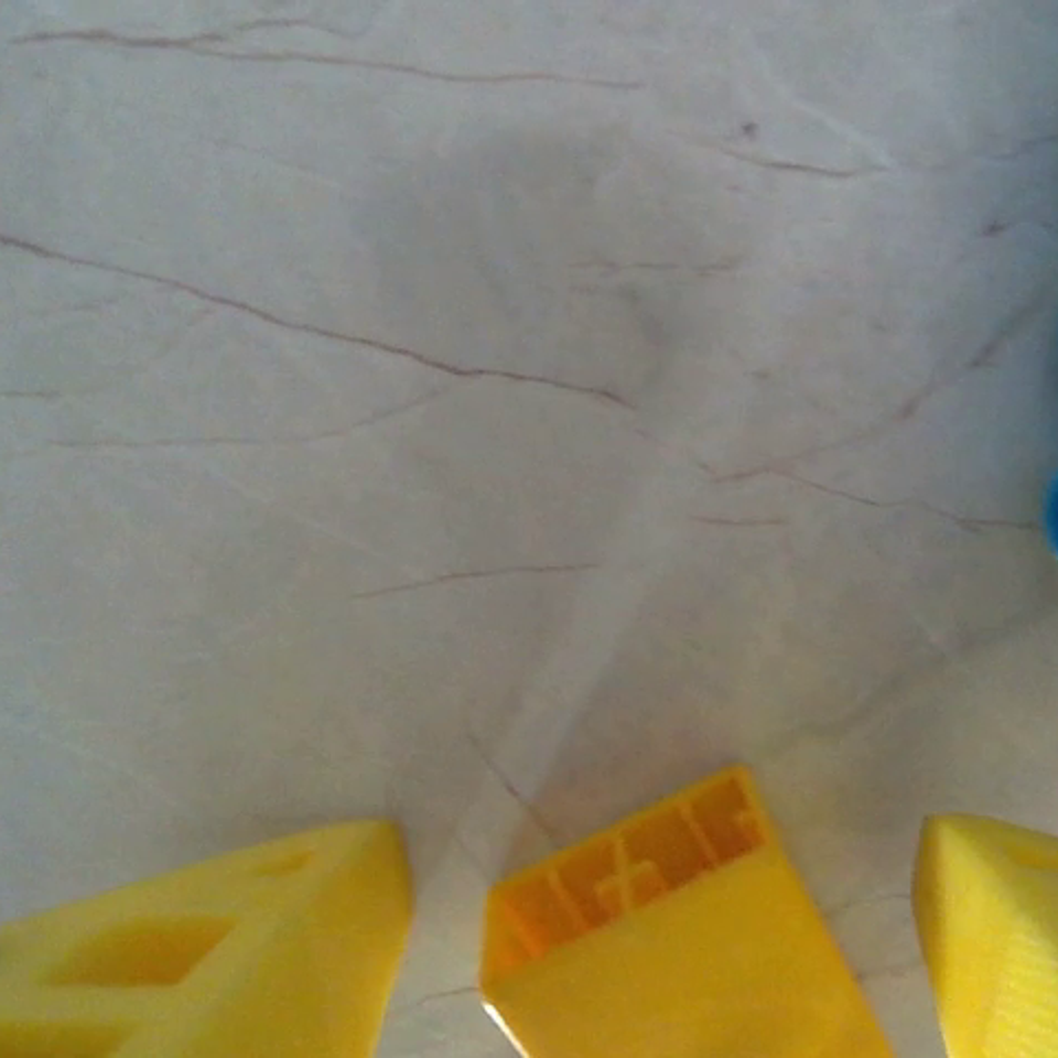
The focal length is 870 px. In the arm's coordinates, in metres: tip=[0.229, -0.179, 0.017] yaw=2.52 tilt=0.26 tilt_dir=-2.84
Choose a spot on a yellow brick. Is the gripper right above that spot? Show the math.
Yellow brick: pixel (668, 926)
Spot straight below the gripper: (658, 859)
Offset right in the image: about -0.001 m
Offset up in the image: about 0.000 m
Image right, in the arm's axes = (cos(yaw), sin(yaw)) = (cos(2.52), sin(2.52)) = (-0.813, 0.582)
Image up, in the arm's axes = (-sin(yaw), cos(yaw)) = (-0.582, -0.813)
Move = offset right * image right + offset up * image up = -0.001 * (-0.813, 0.582) + 0.000 * (-0.582, -0.813) = (0.001, -0.001) m
New position = tip + move = (0.229, -0.179) + (0.001, -0.001) = (0.230, -0.180) m
Distance to move = sqrt(0.001^2 + (-0.001)^2) = 0.001 m
Lined up (within 0.02 m)? 0.001 < 0.02, so yes
